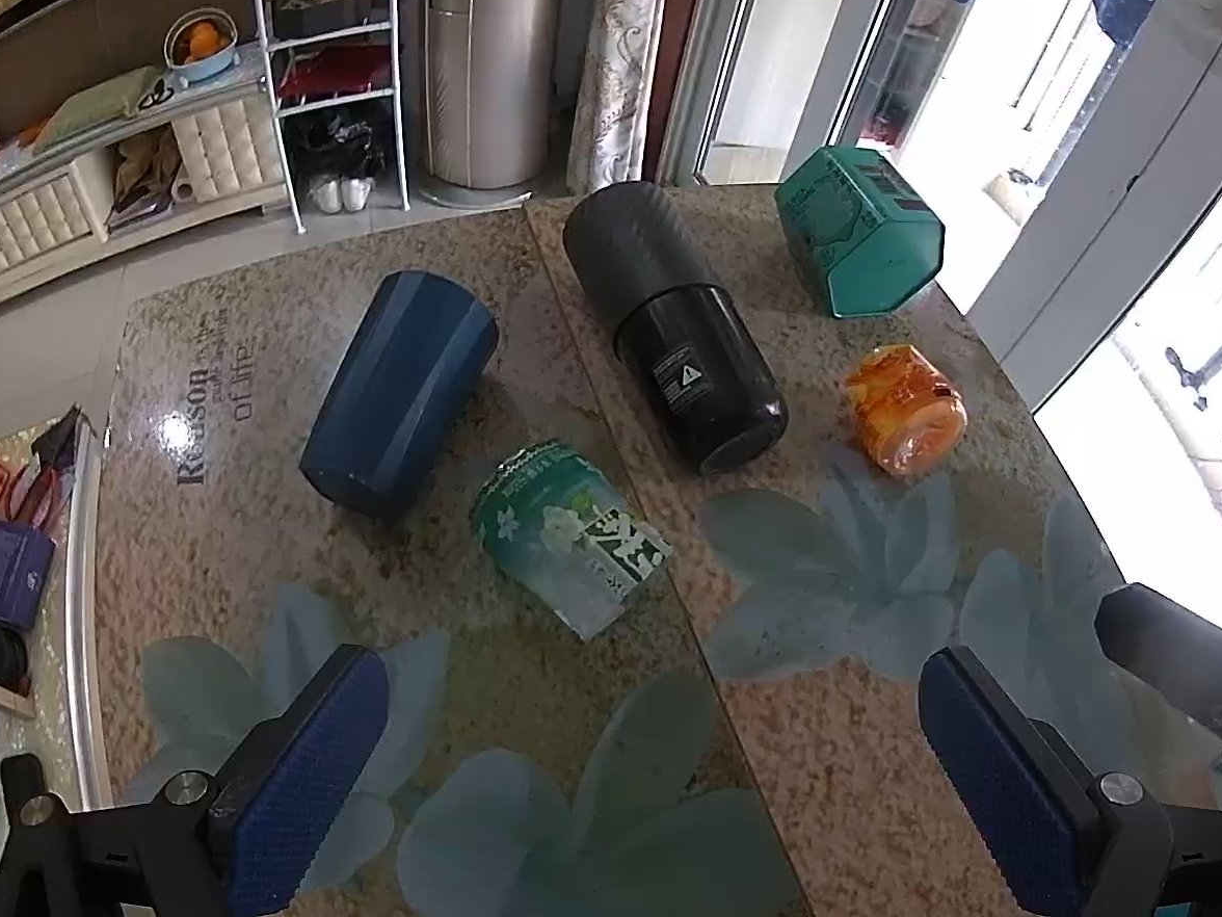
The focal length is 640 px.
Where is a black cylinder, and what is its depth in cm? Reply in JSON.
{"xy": [673, 323], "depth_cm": 32.9}
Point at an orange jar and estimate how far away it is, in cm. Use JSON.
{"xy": [910, 413], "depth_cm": 34.2}
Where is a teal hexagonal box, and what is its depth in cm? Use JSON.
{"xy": [864, 239], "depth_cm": 38.6}
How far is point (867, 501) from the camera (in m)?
0.378
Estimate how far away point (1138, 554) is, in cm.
144.1
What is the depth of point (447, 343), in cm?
30.9
